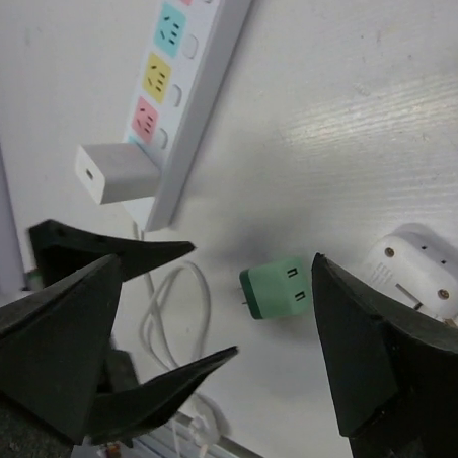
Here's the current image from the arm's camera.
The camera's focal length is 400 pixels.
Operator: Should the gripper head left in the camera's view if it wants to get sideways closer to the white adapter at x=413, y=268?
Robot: no
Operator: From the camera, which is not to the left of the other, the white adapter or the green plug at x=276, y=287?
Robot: the white adapter
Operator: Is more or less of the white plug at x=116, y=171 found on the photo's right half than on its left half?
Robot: less
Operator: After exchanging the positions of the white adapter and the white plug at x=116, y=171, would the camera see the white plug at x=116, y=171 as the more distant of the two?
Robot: no
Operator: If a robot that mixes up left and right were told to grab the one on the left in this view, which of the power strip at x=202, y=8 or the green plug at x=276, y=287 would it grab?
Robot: the green plug
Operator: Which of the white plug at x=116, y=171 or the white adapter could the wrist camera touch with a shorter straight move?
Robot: the white adapter
